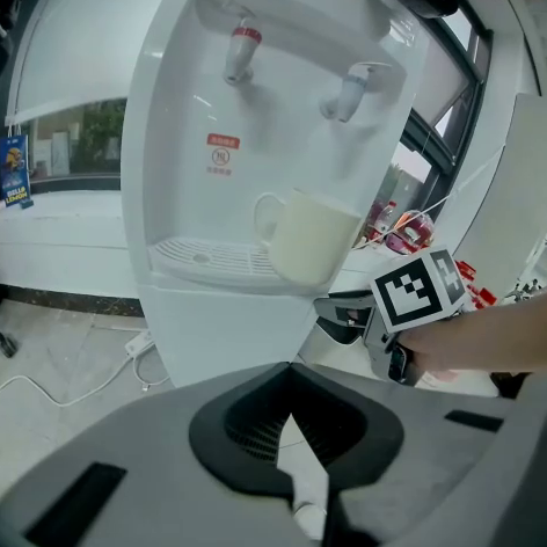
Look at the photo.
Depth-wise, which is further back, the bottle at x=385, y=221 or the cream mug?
bottle
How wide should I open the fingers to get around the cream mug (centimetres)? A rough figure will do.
11
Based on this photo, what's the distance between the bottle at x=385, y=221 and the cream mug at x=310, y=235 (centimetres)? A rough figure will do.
72
